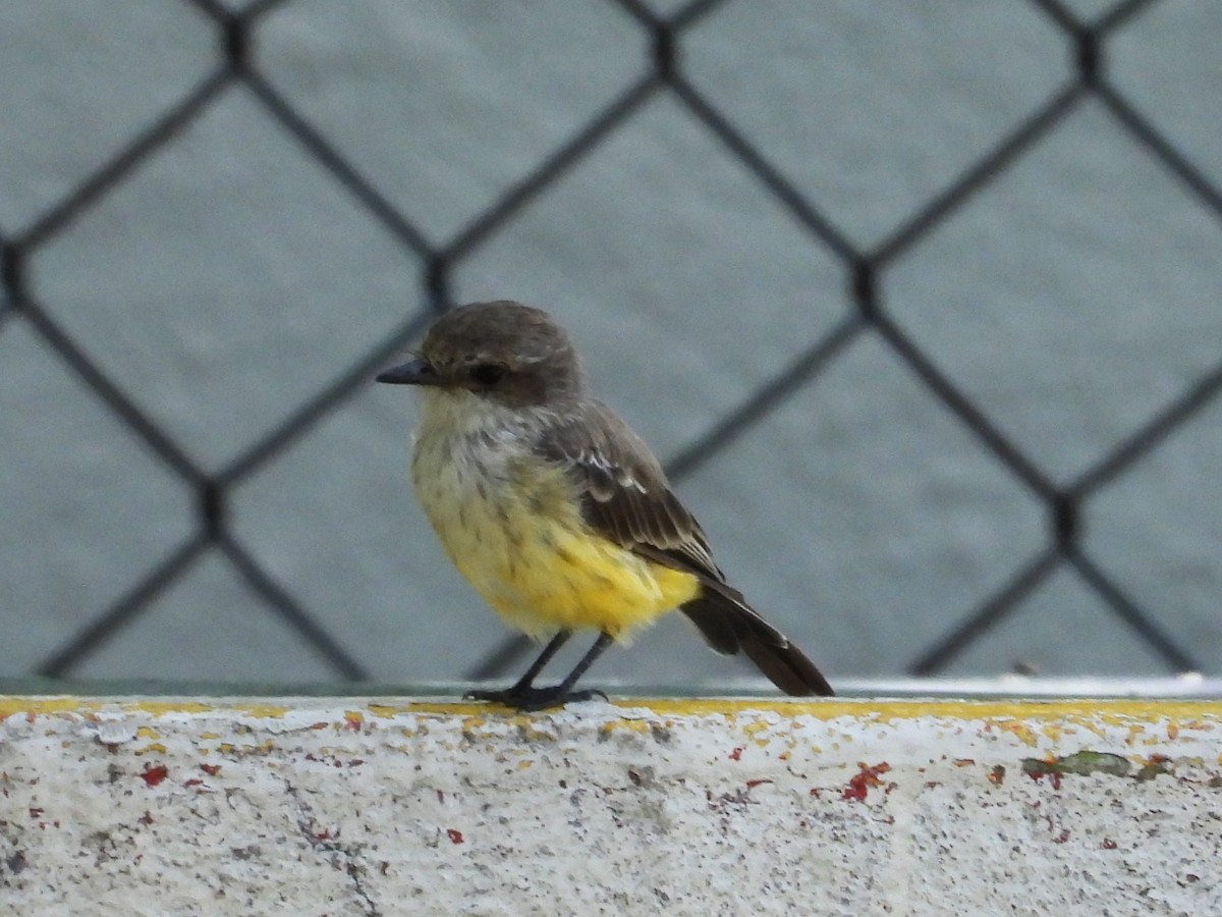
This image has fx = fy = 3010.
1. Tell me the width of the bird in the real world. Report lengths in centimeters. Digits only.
5.1
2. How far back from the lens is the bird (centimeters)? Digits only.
68.2
